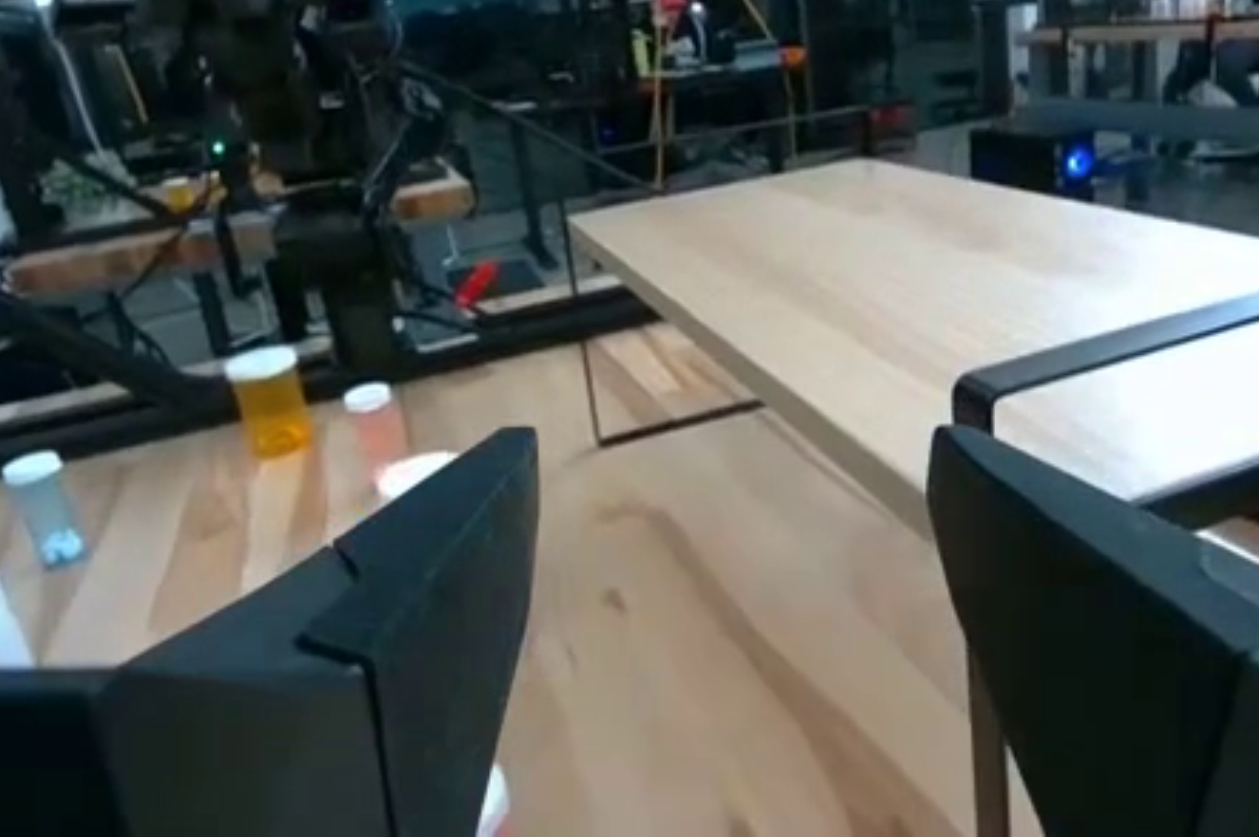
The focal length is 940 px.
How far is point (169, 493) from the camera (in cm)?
60.6
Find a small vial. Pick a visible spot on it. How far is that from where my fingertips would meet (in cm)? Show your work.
Where the fingertips would meet: at (759, 483), depth: about 10.9 cm
Small vial: at (32, 471), depth: about 51.9 cm
Forward = object depth - fingertip depth = 51.9 - 10.9 = 41.0 cm
Right of the fingertips: about -36.7 cm
Down from the fingertips: about 6.4 cm
Total distance = sqrt(forward^2 + right^2 + down^2) = sqrt(41.0^2 + (-36.7)^2 + 6.4^2) = 55.4 cm
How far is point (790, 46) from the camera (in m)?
4.235
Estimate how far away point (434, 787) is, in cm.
7.1
